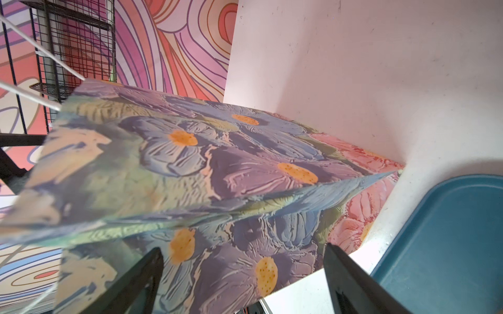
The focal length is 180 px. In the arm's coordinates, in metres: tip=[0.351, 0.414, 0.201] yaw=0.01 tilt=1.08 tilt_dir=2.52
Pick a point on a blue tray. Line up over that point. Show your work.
Blue tray: pixel (439, 269)
Where the gripper would land: (349, 225)
Error right in the picture ≈ 0.041 m
Error up in the picture ≈ -0.037 m
Picture right, in the arm's axes = (cos(yaw), sin(yaw)) = (cos(0.01), sin(0.01)) = (1.000, 0.010)
Picture up, in the arm's axes = (-sin(yaw), cos(yaw)) = (-0.010, 1.000)
Move = error right × picture right + error up × picture up = 0.041 × (1.000, 0.010) + (-0.037) × (-0.010, 1.000) = (0.041, -0.037) m
New position = tip + move = (0.351, 0.414) + (0.041, -0.037) = (0.392, 0.377) m
Length of the move = √(0.041² + (-0.037)²) = 0.055 m
Lined up before the move (within 0.02 m)? 0.055 ≥ 0.02, so no
